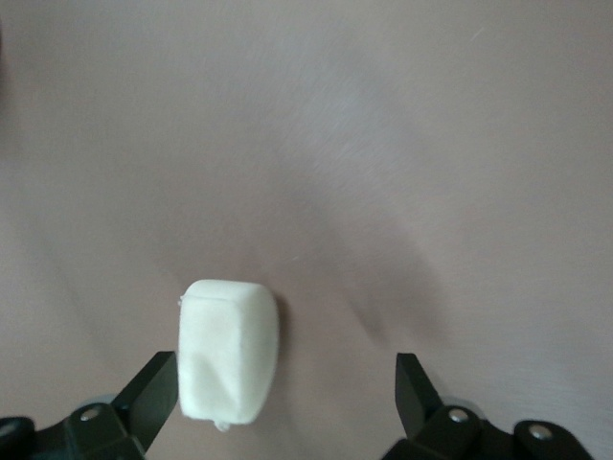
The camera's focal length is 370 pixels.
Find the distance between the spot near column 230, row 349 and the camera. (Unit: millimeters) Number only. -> 156
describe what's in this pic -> Two black gripper fingers come in from the bottom corners over a plain pale greyish-beige surface, with a white rounded block beside the left finger.
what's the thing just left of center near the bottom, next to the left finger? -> It's a soft-looking white block with rounded edges.
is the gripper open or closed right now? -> The gripper is open.
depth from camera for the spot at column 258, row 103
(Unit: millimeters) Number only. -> 198
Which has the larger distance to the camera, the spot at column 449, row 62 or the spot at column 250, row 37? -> spot at column 250, row 37
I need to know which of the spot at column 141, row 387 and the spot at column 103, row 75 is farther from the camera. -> spot at column 103, row 75
